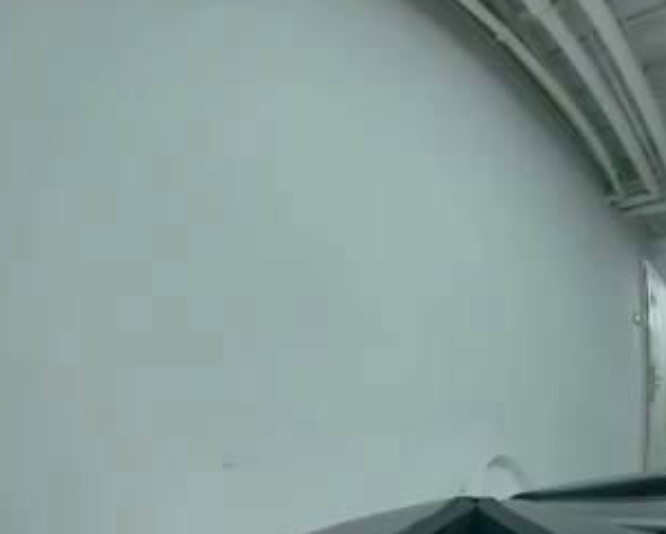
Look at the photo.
range to point [512, 54] (inches)	52.2
point [528, 382]-point [199, 314] closer to camera	point [199, 314]
point [510, 460] camera distance (inches)	29.9
